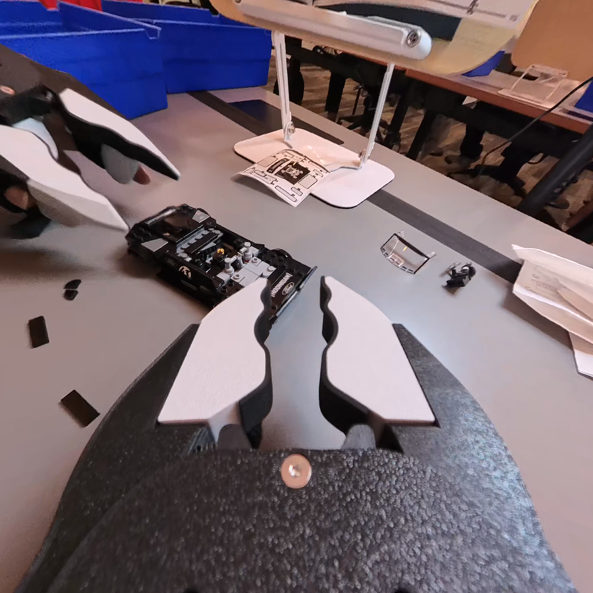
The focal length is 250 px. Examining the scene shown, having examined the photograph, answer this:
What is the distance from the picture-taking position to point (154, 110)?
44.1 centimetres

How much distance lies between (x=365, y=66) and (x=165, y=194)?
1.717 m

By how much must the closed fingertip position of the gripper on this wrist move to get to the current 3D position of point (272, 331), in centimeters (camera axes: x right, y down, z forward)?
(-1.9, 3.7, 5.7)

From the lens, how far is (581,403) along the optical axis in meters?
0.198

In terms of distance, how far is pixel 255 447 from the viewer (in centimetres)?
15.1

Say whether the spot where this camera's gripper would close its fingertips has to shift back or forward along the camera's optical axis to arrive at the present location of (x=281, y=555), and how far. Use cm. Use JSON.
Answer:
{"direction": "back", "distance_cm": 10.5}

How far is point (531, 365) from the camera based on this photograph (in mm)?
214

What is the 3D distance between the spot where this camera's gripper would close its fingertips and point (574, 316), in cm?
26.2

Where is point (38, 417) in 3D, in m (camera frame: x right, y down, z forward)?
(-0.151, 0.071, 0.146)

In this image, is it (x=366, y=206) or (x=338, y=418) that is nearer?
(x=338, y=418)

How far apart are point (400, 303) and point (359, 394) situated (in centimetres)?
19.1

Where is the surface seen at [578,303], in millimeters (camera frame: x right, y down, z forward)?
(272, 6, 240)

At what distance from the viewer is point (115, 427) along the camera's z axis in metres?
0.061

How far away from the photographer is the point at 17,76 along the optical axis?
173 mm

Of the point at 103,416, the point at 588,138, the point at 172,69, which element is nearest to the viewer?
the point at 103,416

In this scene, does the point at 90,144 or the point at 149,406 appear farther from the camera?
the point at 90,144

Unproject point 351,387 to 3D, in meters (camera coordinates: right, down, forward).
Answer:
(0.016, 0.026, 0.070)

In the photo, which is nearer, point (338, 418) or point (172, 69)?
point (338, 418)

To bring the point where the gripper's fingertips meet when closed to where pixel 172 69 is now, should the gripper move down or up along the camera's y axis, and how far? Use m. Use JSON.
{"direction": "up", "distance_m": 0.431}

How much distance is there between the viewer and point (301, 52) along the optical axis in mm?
1689

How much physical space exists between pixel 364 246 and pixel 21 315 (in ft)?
1.007

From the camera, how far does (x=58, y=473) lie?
13.1 cm

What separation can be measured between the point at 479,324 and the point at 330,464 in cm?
24.9

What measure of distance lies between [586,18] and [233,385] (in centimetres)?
171.1

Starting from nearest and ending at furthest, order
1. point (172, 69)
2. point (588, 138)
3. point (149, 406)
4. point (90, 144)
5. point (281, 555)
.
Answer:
point (281, 555) < point (149, 406) < point (90, 144) < point (588, 138) < point (172, 69)

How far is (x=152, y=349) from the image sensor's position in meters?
0.179

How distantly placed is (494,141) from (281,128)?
3.334m
